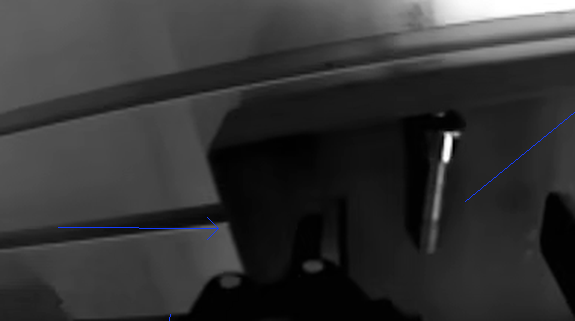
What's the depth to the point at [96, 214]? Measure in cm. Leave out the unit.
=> 21.4
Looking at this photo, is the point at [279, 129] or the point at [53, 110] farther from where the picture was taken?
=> point at [53, 110]
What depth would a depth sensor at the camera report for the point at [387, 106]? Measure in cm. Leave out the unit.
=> 15.9
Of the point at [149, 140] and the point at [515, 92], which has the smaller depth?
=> point at [515, 92]
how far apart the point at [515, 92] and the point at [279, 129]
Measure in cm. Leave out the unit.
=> 6.5
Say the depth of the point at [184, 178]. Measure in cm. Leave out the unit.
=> 20.3
